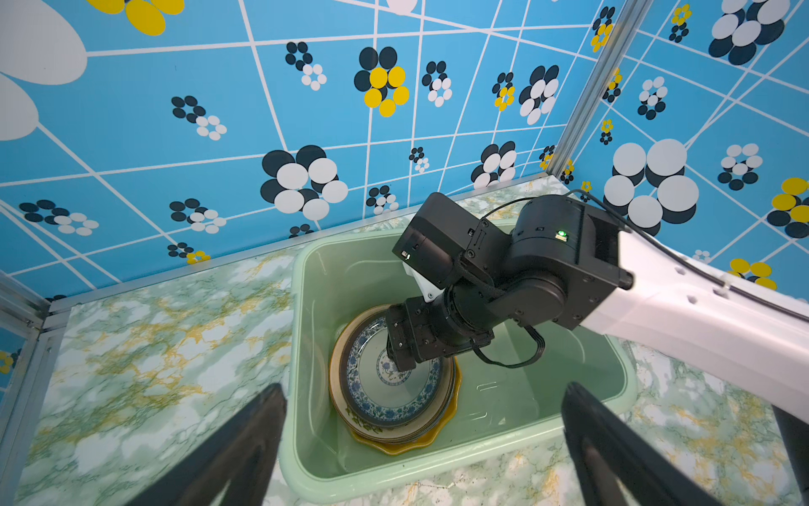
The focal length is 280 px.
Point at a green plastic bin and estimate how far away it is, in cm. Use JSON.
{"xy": [349, 276], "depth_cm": 41.6}
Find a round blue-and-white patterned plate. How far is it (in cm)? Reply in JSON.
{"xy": [389, 396], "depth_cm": 40.6}
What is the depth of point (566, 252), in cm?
18.2
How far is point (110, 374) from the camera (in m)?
0.420
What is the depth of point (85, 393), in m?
0.403
